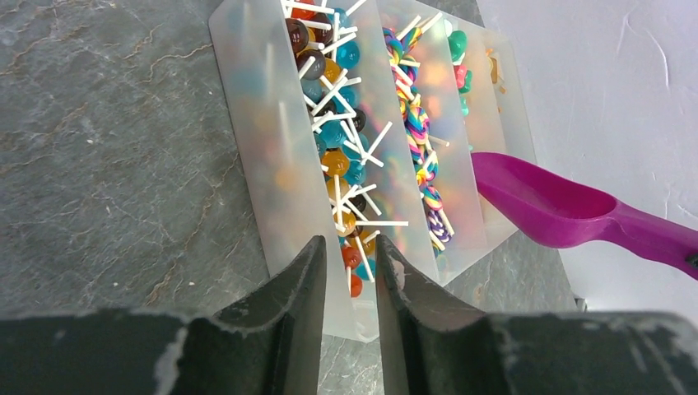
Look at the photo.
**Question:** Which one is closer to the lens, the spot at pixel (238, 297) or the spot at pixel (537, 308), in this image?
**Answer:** spot at pixel (238, 297)

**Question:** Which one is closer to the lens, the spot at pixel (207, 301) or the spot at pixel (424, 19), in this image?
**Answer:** spot at pixel (207, 301)

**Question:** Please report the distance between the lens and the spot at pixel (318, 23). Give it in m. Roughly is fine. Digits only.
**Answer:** 0.17

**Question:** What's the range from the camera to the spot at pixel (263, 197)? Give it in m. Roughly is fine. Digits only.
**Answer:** 0.17

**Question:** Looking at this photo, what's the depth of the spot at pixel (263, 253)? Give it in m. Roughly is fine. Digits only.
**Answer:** 0.19

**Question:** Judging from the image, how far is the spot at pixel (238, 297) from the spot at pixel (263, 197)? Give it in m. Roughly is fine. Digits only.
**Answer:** 0.05

